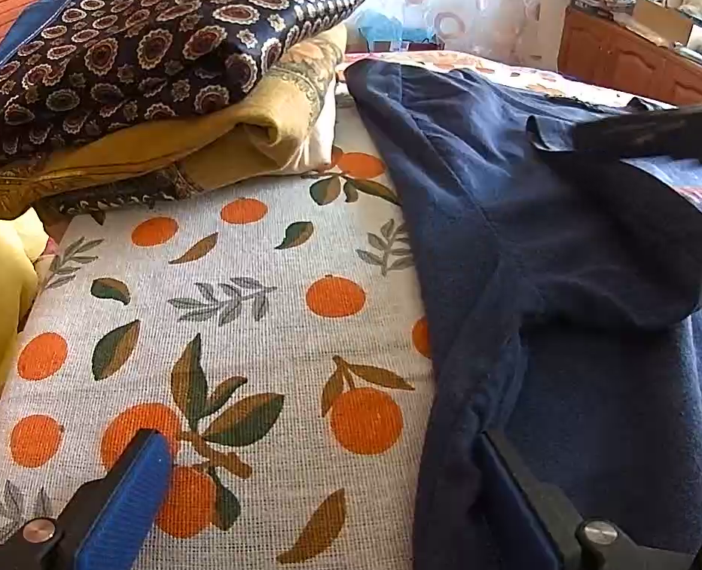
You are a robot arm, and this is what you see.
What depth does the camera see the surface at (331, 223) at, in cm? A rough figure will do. 20 cm
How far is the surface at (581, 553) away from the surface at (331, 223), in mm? 157 mm
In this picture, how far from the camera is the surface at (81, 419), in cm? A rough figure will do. 12 cm
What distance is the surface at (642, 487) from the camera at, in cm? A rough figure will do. 11 cm
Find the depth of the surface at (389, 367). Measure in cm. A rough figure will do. 14 cm
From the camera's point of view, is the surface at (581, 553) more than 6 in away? no
